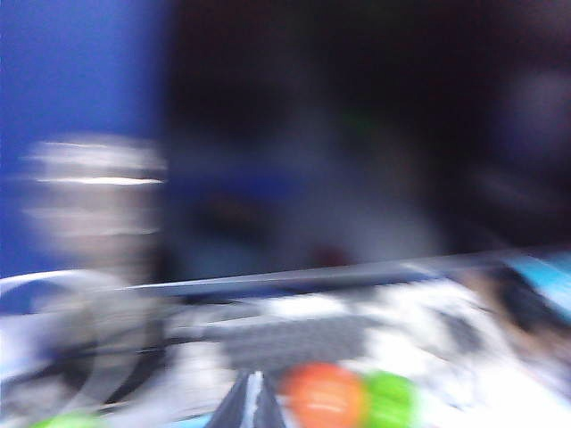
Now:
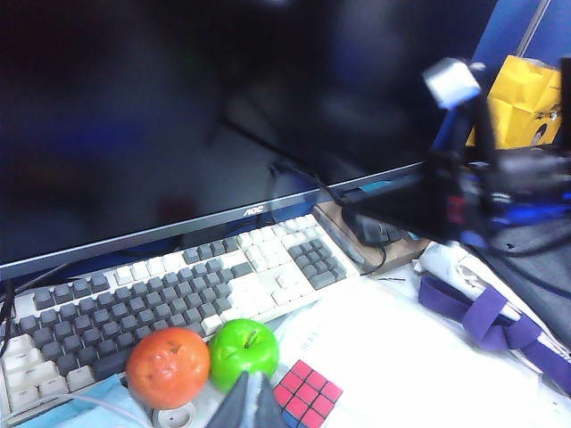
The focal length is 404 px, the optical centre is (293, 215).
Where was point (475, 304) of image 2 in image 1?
out of view
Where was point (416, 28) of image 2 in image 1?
out of view
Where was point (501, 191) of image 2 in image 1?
out of view
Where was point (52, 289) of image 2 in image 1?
[226, 307]
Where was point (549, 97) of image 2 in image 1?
out of view
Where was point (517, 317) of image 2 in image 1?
out of view
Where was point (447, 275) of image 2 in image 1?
out of view
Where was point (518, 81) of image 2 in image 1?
out of view
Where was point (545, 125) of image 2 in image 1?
out of view
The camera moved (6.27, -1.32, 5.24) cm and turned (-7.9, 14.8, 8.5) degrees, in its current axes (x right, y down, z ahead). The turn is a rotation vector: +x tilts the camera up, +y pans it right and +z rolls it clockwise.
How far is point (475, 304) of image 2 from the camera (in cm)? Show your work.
In image 1: out of view, so can't triangulate
Depth by eye ≈ 55.4 cm
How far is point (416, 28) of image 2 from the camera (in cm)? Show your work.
In image 1: out of view, so can't triangulate
Depth by eye ≈ 42.3 cm
